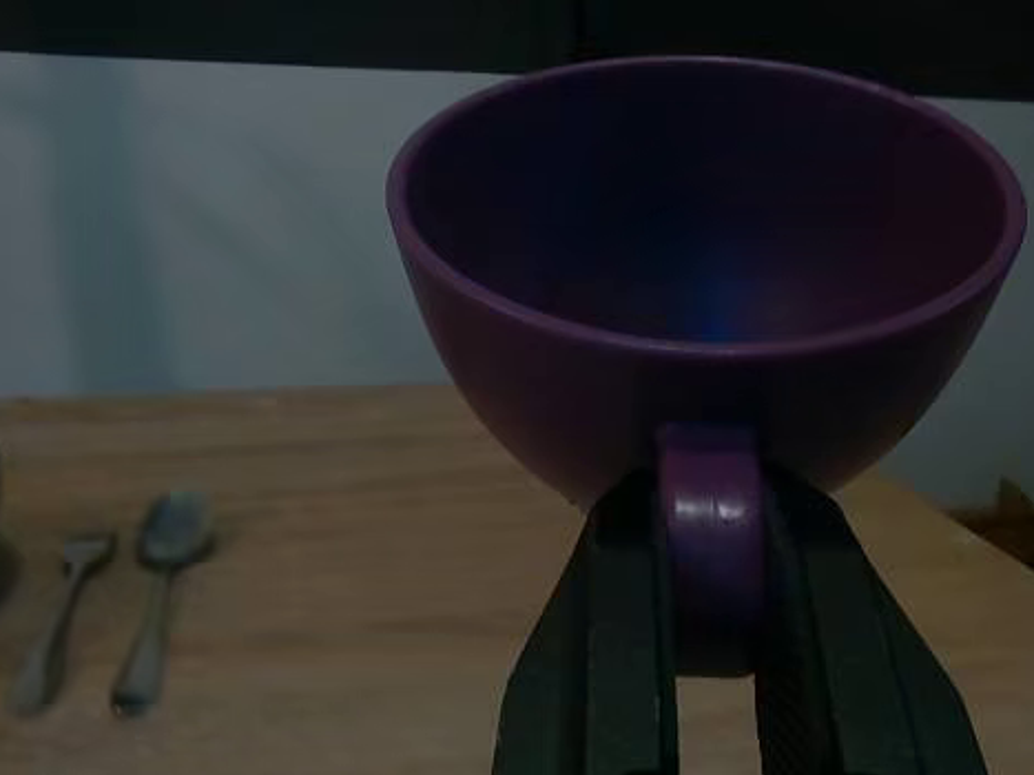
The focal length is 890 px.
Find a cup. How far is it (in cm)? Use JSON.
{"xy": [700, 269], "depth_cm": 18.3}
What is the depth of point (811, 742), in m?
0.071
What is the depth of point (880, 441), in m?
0.117
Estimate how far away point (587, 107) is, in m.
0.162
